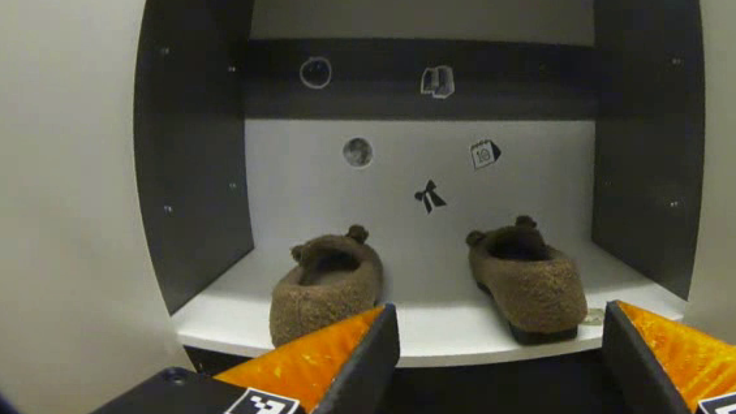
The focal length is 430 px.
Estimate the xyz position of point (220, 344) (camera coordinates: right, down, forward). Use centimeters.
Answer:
(-14.8, 14.8, 35.9)

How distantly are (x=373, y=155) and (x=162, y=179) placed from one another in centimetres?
26.8

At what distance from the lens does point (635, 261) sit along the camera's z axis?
1.315ft

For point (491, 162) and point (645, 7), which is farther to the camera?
point (491, 162)

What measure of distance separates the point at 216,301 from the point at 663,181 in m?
0.491

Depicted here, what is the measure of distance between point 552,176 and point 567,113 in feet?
0.331

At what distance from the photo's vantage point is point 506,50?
0.478m

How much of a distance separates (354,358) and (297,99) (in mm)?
450

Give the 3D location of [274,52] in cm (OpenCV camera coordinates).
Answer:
(-13.4, -21.4, 50.3)

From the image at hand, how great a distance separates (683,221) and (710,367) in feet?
0.997

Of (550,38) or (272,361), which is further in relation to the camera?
(550,38)

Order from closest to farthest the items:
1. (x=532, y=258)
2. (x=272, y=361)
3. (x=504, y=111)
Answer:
1. (x=272, y=361)
2. (x=532, y=258)
3. (x=504, y=111)

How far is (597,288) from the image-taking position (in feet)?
1.301

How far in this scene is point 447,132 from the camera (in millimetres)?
515

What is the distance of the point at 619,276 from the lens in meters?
0.408

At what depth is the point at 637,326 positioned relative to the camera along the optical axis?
11.2 centimetres

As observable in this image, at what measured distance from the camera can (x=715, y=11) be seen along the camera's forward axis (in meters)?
0.199

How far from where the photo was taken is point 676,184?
31.0cm

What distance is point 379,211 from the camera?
1.809 feet

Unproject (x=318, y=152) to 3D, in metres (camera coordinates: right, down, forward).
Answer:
(-0.065, -0.075, 0.535)

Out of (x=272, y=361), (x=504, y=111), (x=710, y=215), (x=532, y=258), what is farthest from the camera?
(x=504, y=111)

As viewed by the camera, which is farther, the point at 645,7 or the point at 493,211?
the point at 493,211

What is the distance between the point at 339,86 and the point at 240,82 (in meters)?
0.136
